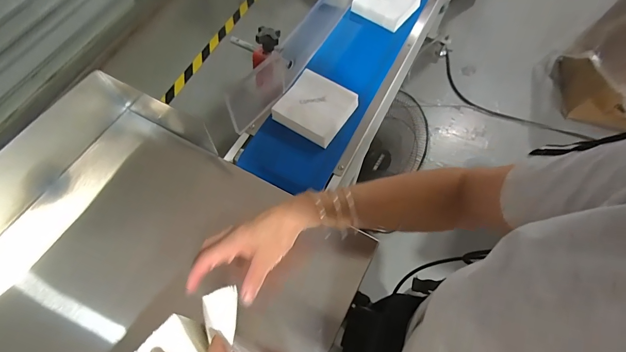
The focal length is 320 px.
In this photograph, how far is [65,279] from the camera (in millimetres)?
568

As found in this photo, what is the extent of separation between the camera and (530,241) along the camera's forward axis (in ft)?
0.731

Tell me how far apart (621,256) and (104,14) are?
260.5 centimetres

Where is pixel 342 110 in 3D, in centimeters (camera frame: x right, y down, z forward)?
(5.3, -12.0, 58.9)

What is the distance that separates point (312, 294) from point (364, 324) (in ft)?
1.601

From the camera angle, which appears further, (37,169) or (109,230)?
(109,230)

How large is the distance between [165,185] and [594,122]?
188.0 cm

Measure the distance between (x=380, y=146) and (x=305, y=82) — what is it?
0.608m

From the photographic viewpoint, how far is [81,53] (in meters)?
2.092

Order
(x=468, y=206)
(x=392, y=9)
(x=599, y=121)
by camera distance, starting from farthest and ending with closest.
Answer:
(x=599, y=121) → (x=392, y=9) → (x=468, y=206)

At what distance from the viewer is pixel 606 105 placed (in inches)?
58.65

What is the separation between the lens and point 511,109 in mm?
1655

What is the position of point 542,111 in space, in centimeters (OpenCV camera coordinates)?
(113.7, -31.8, 160.4)

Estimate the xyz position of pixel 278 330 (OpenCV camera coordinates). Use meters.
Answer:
(-0.091, 0.407, 0.856)

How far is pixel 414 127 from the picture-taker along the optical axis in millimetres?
1201

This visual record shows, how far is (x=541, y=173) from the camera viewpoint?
0.277m

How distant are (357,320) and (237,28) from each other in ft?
6.387

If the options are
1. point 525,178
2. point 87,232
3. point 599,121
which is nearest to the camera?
point 525,178

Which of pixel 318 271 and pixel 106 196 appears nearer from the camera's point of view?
pixel 106 196

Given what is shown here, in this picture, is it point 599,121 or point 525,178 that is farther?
point 599,121

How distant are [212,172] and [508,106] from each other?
5.279 ft

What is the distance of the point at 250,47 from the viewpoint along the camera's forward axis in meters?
0.601

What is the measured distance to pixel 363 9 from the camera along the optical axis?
2.345 ft
